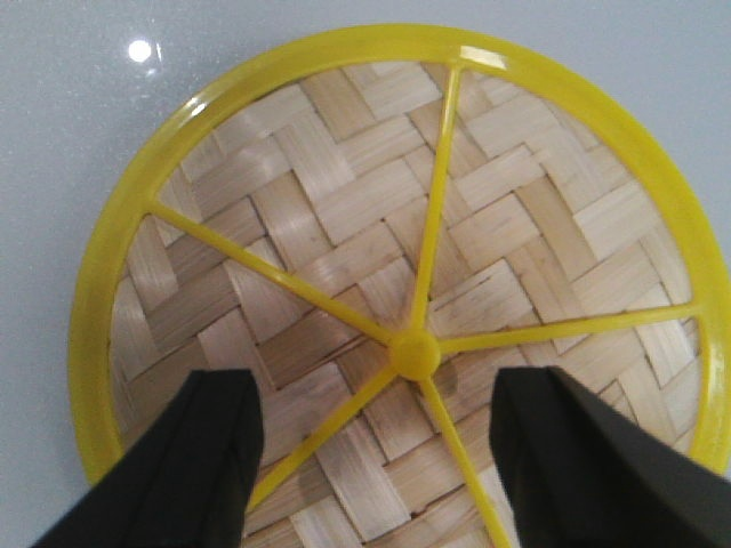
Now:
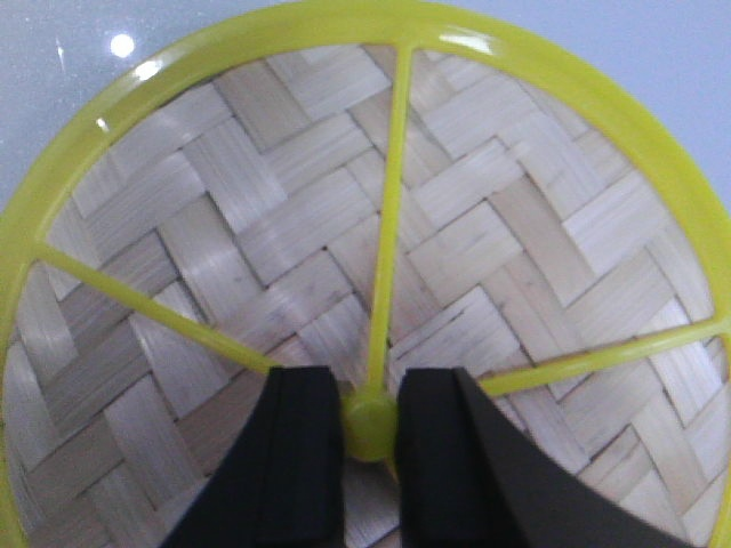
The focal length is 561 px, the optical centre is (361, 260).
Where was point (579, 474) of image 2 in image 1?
hidden
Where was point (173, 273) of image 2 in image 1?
[261, 230]
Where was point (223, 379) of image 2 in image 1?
[297, 314]
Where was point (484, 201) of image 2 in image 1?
[512, 193]
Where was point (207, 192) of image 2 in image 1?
[292, 170]
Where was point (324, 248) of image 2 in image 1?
[383, 219]
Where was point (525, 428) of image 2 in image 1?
hidden
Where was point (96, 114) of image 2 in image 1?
[203, 102]
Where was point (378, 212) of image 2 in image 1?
[427, 195]
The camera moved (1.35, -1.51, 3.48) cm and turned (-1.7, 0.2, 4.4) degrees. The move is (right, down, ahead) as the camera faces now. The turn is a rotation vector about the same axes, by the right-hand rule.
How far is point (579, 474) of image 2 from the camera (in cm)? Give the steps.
Same point in image 1: hidden, so can't triangulate
Estimated depth ≈ 13.5 cm
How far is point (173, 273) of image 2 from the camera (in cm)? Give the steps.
Same point in image 1: (261, 230)
Lens distortion: small
With the camera's turn undone = (261, 230) rotated by (1.7, -0.2, -4.4) degrees = (256, 221)
Shift in x = 256 − 173 = 83 px
Pixels from centre = 256 − 361 = -105 px
Depth = (focal length × move right − pixels from centre × move ahead) / shift = (561 × 1.35 − (-105) × 3.48) / 83 = (757.35 − (-365.4)) / 83 = 1122.75 / 83 = 13.5 cm
